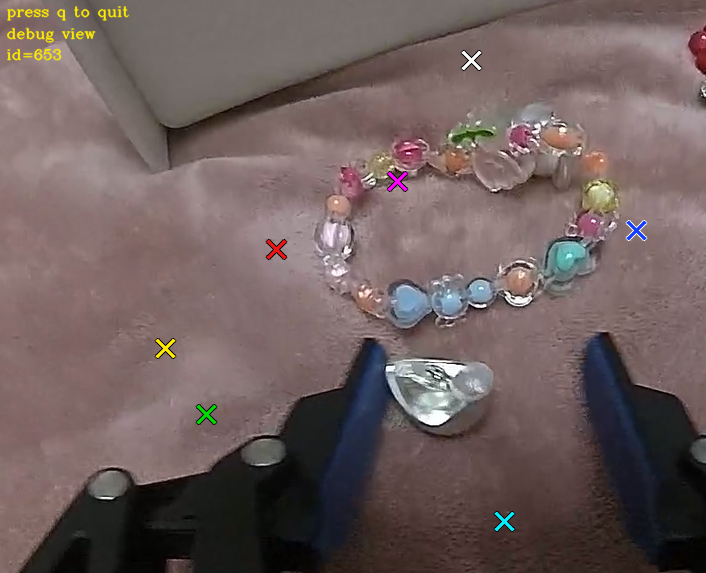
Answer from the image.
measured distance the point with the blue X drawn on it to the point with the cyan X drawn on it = 7.9 cm
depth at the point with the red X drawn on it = 13.8 cm
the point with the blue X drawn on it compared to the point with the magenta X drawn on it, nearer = the point with the blue X drawn on it
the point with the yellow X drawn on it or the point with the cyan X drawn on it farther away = the point with the yellow X drawn on it
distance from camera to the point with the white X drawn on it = 15.7 cm
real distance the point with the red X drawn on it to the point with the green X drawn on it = 4.5 cm
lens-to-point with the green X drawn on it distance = 12.0 cm
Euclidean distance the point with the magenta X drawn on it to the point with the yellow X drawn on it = 7.6 cm
